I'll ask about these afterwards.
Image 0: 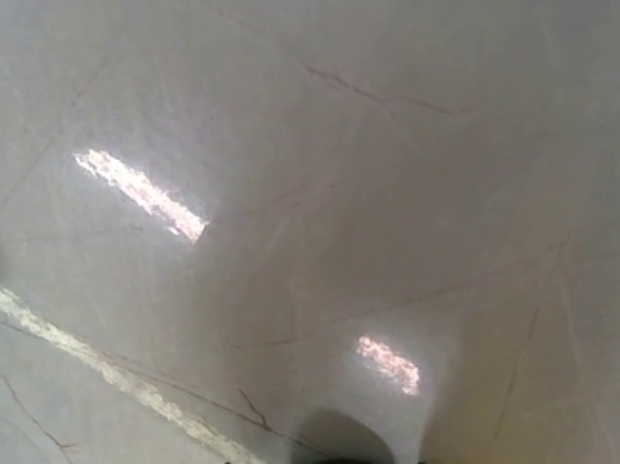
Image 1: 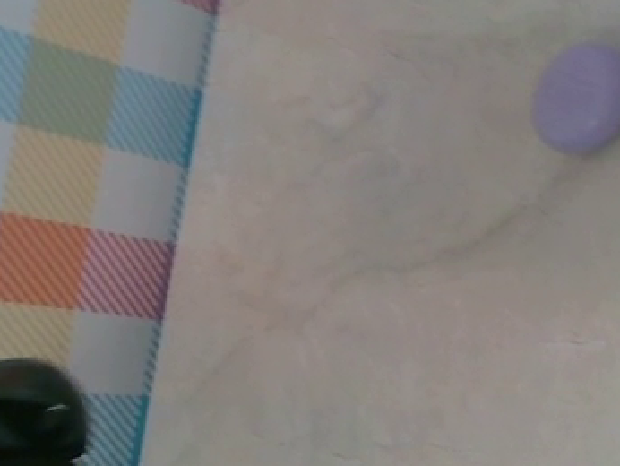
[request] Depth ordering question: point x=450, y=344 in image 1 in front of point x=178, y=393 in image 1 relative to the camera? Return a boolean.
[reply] true
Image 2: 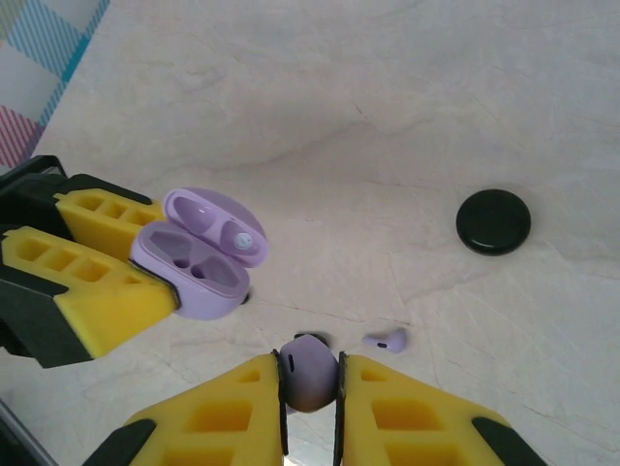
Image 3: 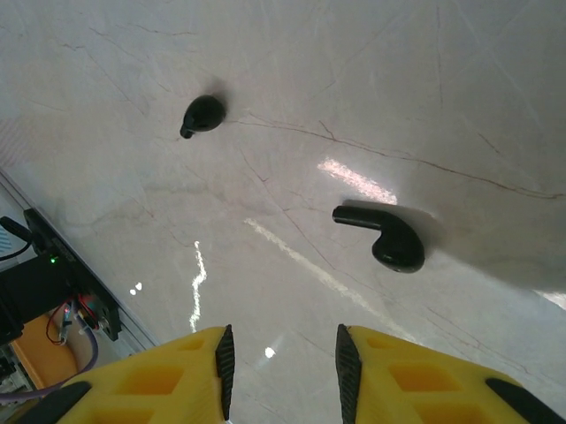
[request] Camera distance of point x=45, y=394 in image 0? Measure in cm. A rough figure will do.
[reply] 10 centimeters
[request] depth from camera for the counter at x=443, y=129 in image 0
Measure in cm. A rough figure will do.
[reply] 7 centimeters
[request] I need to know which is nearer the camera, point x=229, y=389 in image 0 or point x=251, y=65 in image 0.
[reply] point x=251, y=65 in image 0
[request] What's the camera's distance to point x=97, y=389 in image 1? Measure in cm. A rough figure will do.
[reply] 77 centimeters
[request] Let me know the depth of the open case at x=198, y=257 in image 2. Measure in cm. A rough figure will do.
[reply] 15 centimeters
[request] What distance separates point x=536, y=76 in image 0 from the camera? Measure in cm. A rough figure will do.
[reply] 6 centimeters
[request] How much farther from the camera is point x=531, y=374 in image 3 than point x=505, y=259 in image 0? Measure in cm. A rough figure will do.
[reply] 3 centimeters
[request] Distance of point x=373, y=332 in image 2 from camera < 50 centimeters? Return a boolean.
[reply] true
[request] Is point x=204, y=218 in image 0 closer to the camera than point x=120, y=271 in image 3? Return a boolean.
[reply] true
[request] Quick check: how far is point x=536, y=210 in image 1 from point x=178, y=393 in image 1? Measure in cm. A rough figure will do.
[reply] 44 centimeters
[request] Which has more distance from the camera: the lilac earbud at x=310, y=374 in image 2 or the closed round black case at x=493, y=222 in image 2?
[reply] the closed round black case
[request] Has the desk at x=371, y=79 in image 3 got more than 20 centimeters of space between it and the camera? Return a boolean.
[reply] false
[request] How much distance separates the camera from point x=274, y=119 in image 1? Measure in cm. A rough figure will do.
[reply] 60 centimeters
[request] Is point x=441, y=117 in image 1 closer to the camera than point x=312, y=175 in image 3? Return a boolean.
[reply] false
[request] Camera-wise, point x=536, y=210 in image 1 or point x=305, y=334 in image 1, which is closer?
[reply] point x=536, y=210 in image 1
